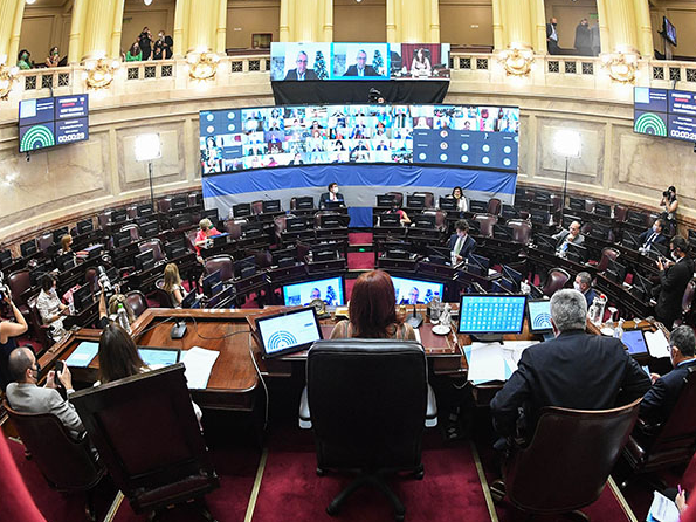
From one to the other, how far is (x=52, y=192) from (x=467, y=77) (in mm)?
10482

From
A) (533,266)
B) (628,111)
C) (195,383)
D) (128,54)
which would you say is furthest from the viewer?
(128,54)

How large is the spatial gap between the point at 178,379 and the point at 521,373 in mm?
1664

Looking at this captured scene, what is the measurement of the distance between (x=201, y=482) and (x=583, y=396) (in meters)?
2.06

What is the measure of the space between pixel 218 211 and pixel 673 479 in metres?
12.1

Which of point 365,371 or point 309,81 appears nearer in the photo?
point 365,371

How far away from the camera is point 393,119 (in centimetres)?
1511

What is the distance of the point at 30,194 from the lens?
1280cm

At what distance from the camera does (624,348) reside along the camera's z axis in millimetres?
2949

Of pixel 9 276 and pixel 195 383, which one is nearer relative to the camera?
pixel 195 383

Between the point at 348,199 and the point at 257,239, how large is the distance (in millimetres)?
5629

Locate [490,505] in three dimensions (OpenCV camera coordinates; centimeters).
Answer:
(85, 145, 353)

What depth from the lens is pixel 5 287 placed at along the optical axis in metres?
7.63

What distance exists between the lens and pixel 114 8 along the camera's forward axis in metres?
15.5

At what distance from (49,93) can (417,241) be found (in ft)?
29.1

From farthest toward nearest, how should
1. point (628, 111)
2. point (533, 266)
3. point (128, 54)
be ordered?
point (128, 54), point (628, 111), point (533, 266)

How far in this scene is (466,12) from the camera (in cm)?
2066

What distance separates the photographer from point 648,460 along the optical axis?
3602 millimetres

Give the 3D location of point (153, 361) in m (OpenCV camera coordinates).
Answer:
(-1.28, 0.66, 4.01)

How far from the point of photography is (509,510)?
3482 mm

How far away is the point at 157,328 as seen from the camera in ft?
15.7

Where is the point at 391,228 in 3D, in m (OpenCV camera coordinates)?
(0.78, -0.57, 10.70)

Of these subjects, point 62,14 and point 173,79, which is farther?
point 62,14
